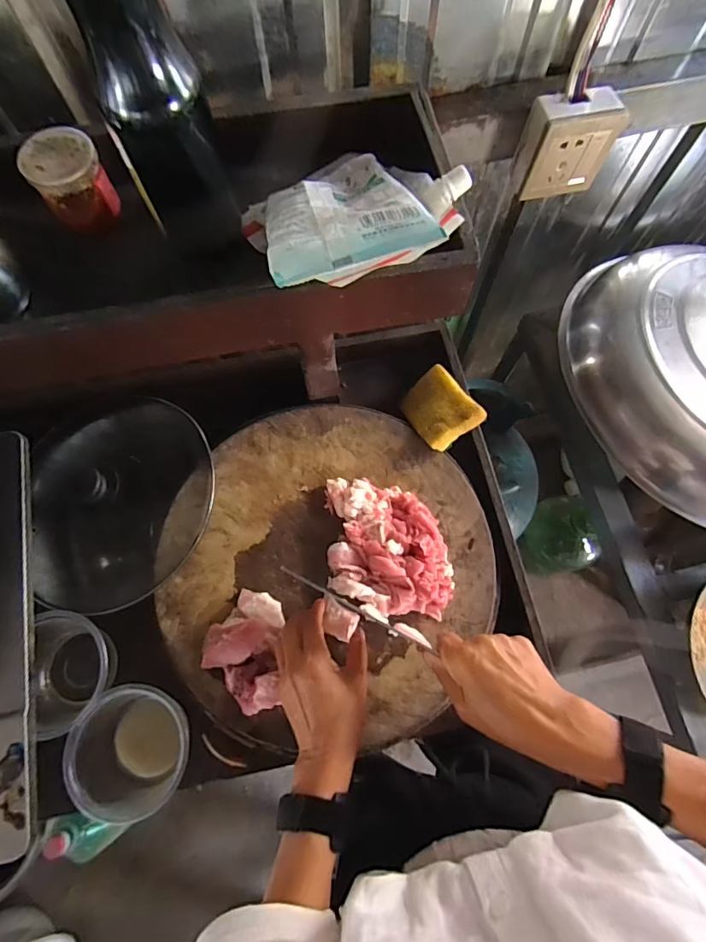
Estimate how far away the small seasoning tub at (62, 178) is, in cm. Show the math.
Edges: (44, 128), (94, 229)
True size ~ 9.3 cm
Size in pixels = sqrt((94 - 44)**2 + (229 - 128)**2) = 113 px
Focal length ~ 480 px
Distance from the camera = focal length * true size / size in pixels = 480 * 9.3 / 113 = 39.5 cm
